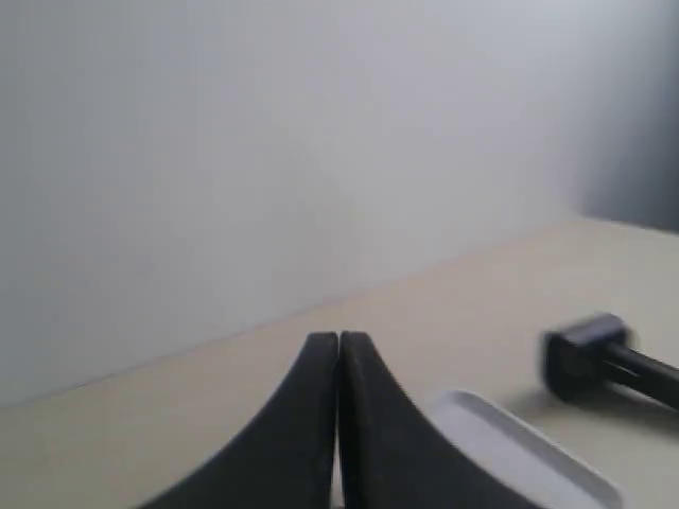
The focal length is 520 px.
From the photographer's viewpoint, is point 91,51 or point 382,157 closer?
point 91,51

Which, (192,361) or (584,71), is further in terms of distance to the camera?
(584,71)

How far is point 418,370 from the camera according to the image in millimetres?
604

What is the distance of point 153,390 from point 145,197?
9.13 inches

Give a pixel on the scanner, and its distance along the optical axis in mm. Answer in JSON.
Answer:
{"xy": [599, 361], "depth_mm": 529}

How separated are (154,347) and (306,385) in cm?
65.0

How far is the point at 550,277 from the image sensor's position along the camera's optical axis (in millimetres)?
811

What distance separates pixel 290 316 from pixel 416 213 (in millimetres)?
266

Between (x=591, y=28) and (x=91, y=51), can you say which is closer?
(x=91, y=51)

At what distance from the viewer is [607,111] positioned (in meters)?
1.05

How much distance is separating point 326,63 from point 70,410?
53.5cm

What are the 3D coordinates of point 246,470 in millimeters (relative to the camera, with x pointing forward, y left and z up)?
(66, 11, -30)

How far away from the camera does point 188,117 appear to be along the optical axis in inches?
25.14

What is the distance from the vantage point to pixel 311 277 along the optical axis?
780 millimetres

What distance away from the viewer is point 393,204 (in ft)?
2.71

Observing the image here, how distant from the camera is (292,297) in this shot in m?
0.77

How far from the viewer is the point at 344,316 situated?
2.502 ft

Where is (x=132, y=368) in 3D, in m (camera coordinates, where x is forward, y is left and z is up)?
(0.678, 0.265, -0.177)
